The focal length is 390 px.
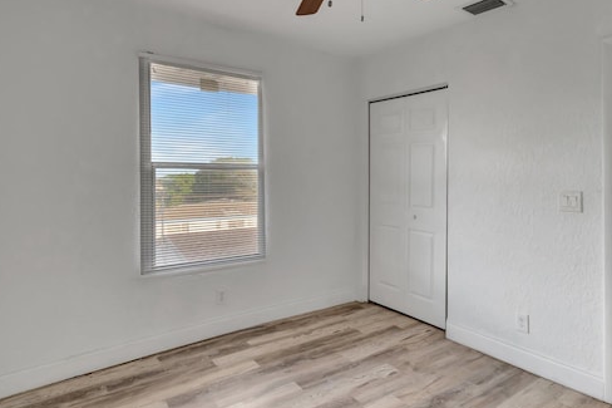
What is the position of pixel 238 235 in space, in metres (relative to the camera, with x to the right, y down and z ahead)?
(-0.55, 0.26, 3.30)

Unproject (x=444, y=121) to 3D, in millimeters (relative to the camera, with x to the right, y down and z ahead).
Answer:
(1158, -690, 3095)

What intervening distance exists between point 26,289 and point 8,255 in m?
0.23

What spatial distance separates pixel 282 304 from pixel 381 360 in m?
1.11

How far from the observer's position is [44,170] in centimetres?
250

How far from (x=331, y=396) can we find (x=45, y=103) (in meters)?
2.51

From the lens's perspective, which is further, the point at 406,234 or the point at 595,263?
the point at 406,234

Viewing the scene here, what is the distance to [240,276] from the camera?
3.32 metres

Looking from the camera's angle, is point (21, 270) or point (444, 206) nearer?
point (21, 270)

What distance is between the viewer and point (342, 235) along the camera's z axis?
3916 millimetres

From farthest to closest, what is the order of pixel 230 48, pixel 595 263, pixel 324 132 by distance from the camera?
pixel 324 132 → pixel 230 48 → pixel 595 263

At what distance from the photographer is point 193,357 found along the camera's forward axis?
2.91m

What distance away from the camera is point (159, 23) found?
9.26 ft

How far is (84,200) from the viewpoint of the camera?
263 centimetres

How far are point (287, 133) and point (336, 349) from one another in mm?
1846

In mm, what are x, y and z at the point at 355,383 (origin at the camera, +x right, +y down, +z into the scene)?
(321, 1127, 2487)

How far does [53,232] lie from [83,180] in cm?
37

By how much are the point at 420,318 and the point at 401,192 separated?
3.73ft

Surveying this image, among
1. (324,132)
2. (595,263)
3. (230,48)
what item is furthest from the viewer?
(324,132)

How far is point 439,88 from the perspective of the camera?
3123mm

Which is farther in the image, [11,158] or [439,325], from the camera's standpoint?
[439,325]

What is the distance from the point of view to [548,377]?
244 cm

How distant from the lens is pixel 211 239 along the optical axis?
10.4 feet
